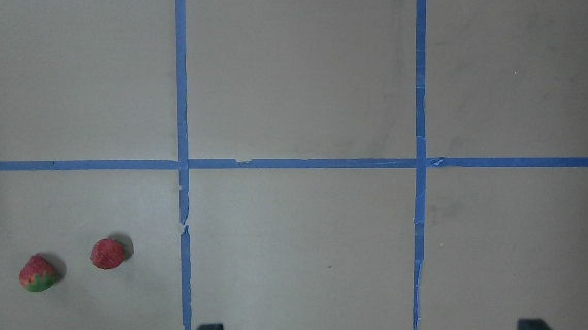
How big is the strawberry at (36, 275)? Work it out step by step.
Real size ≈ 3.2 cm
Endpoints: (26, 265), (48, 287)
Size in the image = √((48 − 26)² + (287 − 265)²) = 31 px
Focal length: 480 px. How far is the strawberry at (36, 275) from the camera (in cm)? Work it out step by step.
Distance = focal length × real size ÷ size in the image = 480 × 3.2 ÷ 31 = 49.5 cm
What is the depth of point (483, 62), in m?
0.477
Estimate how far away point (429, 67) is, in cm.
47.9
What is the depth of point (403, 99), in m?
0.482
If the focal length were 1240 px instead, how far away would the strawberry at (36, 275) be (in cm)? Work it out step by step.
Distance = focal length × real size ÷ size in the image = 1240 × 3.2 ÷ 31 = 128.0 cm
